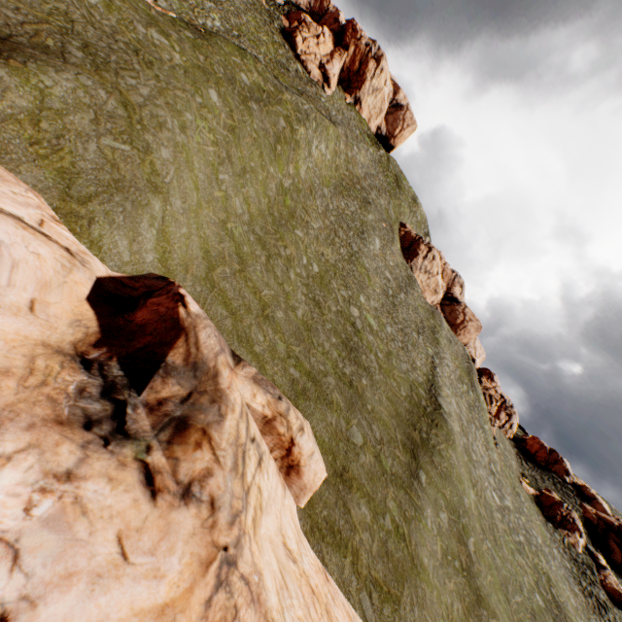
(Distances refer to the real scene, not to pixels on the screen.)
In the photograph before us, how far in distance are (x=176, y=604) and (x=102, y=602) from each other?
1565 millimetres

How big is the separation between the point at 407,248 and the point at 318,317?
38.2 metres

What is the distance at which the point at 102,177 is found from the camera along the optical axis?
11945 mm

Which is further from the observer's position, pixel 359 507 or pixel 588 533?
pixel 588 533

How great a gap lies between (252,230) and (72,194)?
39.4 feet

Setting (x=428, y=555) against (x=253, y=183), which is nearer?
(x=428, y=555)

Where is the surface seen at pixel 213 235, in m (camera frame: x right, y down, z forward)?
(-5.57, -4.30, 17.75)

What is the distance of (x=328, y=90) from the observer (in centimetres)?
5684

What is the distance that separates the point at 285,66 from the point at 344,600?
63157 mm

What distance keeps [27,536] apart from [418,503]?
20284 mm

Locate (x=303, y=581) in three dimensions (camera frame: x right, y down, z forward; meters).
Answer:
(-0.23, 8.38, 9.63)

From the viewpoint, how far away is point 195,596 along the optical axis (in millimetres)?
6355

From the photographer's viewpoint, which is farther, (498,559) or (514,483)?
(514,483)

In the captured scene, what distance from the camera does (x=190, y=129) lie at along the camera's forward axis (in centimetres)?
1734

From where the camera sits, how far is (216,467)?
327 inches

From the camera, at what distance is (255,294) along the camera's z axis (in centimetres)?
1947

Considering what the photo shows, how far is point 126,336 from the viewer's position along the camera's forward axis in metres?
9.91

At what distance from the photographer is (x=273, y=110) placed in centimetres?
2872

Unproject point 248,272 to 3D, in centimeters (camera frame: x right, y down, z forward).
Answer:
(-400, -245, 1984)

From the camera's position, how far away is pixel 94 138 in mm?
12203

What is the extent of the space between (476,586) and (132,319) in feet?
82.3

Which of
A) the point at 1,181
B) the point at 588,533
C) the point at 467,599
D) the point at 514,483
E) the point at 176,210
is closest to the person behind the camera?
the point at 1,181

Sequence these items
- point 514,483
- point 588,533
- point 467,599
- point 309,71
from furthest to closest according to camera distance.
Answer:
1. point 309,71
2. point 588,533
3. point 514,483
4. point 467,599
